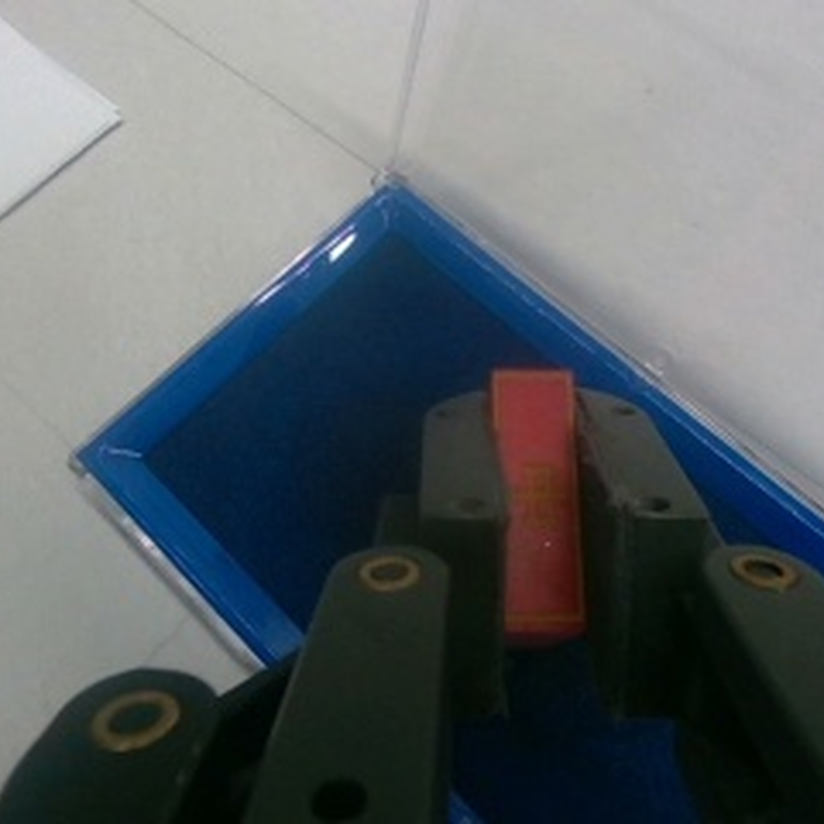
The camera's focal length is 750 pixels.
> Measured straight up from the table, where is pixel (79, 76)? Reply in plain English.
Its height is 0.0cm.
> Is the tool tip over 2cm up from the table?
Yes
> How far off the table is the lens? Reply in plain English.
It's 14.6cm up.
